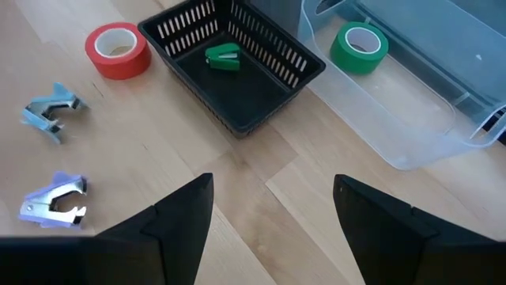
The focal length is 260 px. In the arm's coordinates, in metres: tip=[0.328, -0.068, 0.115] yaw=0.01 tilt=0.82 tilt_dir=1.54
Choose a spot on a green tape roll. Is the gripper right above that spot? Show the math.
Green tape roll: pixel (359, 50)
Where the gripper would land: (256, 229)
Offset right in the picture ≈ 0.126 m
Offset up in the picture ≈ 0.209 m
Picture right, in the arm's axes = (cos(yaw), sin(yaw)) = (cos(0.01), sin(0.01)) = (1.000, 0.010)
Picture up, in the arm's axes = (-sin(yaw), cos(yaw)) = (-0.010, 1.000)
Move = offset right · picture right + offset up · picture up = 0.126 · (1.000, 0.010) + 0.209 · (-0.010, 1.000) = (0.124, 0.210) m
New position = tip + move = (0.328, -0.068) + (0.124, 0.210) = (0.452, 0.142) m
Length of the move = √(0.124² + 0.210²) = 0.244 m
Lined up (within 0.02 m)? 0.244 ≥ 0.02, so no
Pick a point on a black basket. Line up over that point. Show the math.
Black basket: pixel (243, 95)
Where the gripper would land: (256, 229)
Offset right in the picture ≈ -0.015 m
Offset up in the picture ≈ 0.141 m
Picture right, in the arm's axes = (cos(yaw), sin(yaw)) = (cos(0.01), sin(0.01)) = (1.000, 0.010)
Picture up, in the arm's axes = (-sin(yaw), cos(yaw)) = (-0.010, 1.000)
Move = offset right · picture right + offset up · picture up = -0.015 · (1.000, 0.010) + 0.141 · (-0.010, 1.000) = (-0.016, 0.141) m
New position = tip + move = (0.328, -0.068) + (-0.016, 0.141) = (0.312, 0.073) m
Length of the move = √((-0.016)² + 0.141²) = 0.142 m
Lined up before moving (within 0.02 m)? 0.142 ≥ 0.02, so no
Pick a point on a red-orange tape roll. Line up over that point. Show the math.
Red-orange tape roll: pixel (116, 47)
Where the gripper would land: (256, 229)
Offset right in the picture ≈ -0.162 m
Offset up in the picture ≈ 0.194 m
Picture right, in the arm's axes = (cos(yaw), sin(yaw)) = (cos(0.01), sin(0.01)) = (1.000, 0.010)
Picture up, in the arm's axes = (-sin(yaw), cos(yaw)) = (-0.010, 1.000)
Move = offset right · picture right + offset up · picture up = -0.162 · (1.000, 0.010) + 0.194 · (-0.010, 1.000) = (-0.164, 0.192) m
New position = tip + move = (0.328, -0.068) + (-0.164, 0.192) = (0.164, 0.124) m
Length of the move = √((-0.164)² + 0.192²) = 0.253 m
Lined up before moving (within 0.02 m)? 0.253 ≥ 0.02, so no
